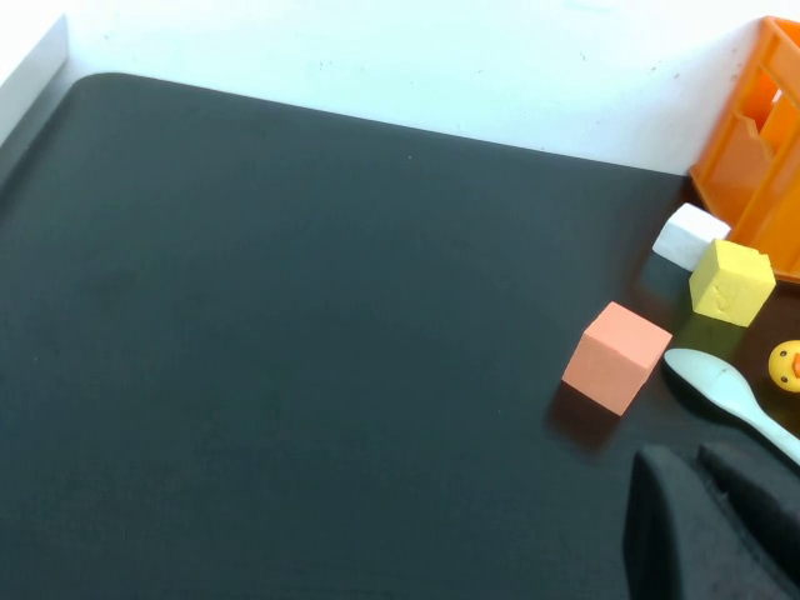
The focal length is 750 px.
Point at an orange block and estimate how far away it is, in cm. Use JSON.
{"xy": [620, 349], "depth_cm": 38.8}
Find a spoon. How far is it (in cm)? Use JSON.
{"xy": [704, 371], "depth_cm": 44.7}
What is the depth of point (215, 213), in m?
0.474
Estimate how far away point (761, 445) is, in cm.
41.5
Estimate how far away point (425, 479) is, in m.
0.349
